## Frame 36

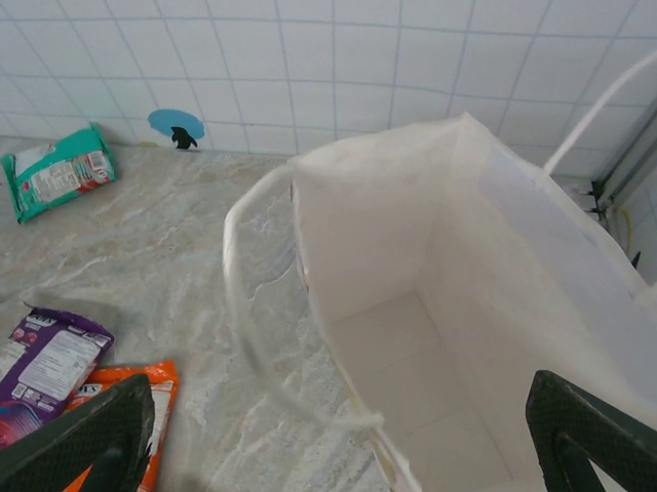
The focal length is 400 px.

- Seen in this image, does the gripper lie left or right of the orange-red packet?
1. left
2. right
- 2
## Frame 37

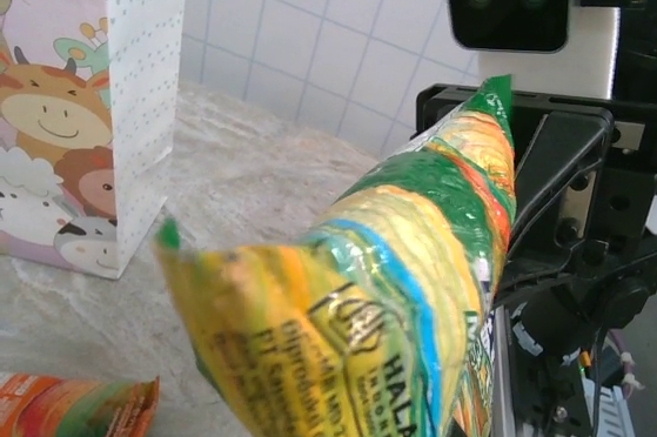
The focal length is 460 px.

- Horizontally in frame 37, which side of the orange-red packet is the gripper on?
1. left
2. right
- 2
